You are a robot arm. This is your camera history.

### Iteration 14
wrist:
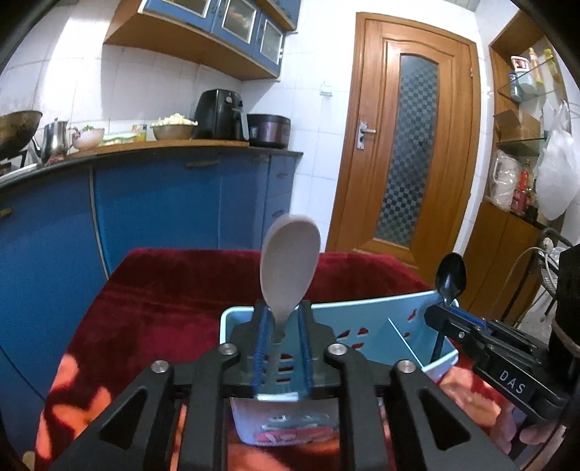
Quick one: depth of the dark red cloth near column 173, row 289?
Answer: 28.6 cm.

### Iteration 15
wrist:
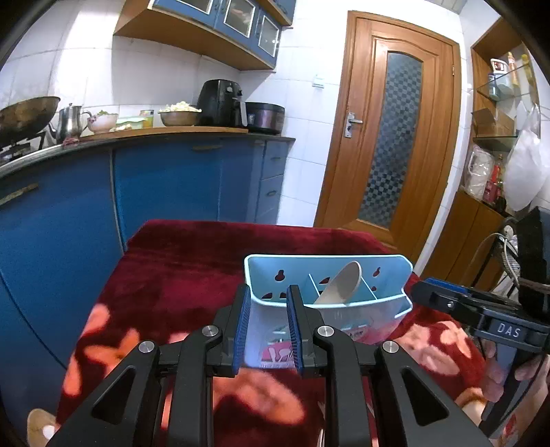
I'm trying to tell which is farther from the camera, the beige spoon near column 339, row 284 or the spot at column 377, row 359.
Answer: The beige spoon near column 339, row 284.
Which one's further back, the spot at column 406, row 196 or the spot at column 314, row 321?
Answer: The spot at column 406, row 196.
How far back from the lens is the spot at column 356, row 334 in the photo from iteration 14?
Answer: 16.1 cm.

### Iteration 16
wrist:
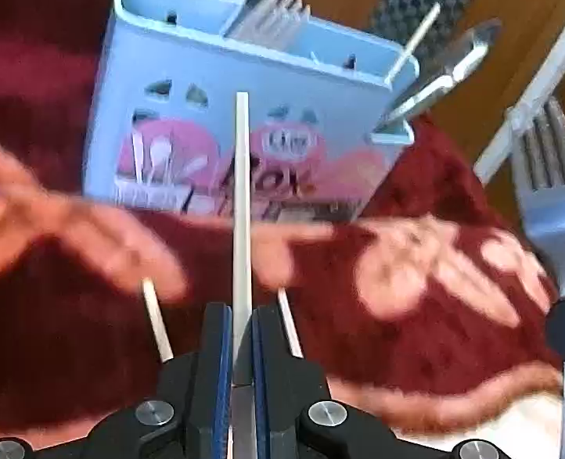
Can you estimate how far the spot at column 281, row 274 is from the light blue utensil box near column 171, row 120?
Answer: 10.1 cm.
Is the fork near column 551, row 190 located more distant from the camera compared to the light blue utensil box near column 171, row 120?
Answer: No.
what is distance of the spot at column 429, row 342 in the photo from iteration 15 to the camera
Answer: 21.7 cm.
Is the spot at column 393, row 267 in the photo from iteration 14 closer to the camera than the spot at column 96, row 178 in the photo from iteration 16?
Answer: No.
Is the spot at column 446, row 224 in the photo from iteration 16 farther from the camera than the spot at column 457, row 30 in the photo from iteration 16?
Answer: No.
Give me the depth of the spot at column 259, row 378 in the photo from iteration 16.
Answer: 9.5 cm.
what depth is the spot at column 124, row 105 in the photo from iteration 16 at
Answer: 21.3 cm.
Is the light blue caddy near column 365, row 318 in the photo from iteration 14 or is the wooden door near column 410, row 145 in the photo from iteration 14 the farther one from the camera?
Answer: The wooden door.
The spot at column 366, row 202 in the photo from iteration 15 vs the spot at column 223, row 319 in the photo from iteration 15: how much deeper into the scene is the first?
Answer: 127.3 cm.
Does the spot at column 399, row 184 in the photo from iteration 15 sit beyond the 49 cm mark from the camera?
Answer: Yes.
